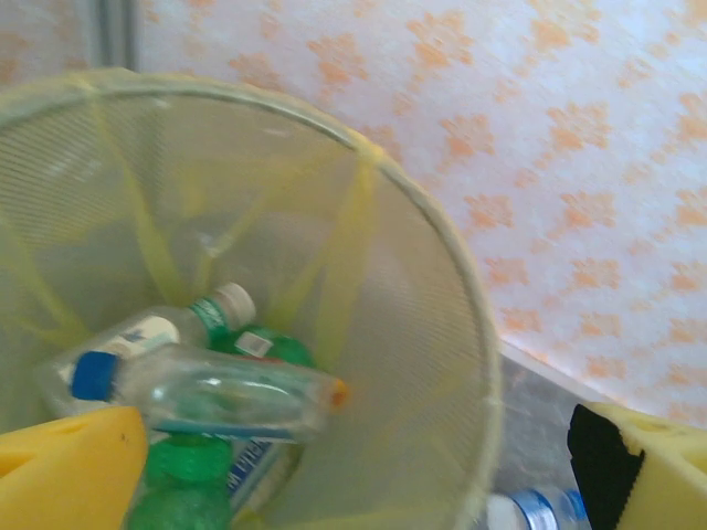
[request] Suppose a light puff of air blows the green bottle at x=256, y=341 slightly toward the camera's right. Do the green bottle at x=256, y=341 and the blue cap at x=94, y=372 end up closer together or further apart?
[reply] further apart
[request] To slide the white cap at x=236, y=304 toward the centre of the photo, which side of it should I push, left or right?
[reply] left
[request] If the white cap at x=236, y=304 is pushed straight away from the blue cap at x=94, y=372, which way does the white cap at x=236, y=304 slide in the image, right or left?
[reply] right
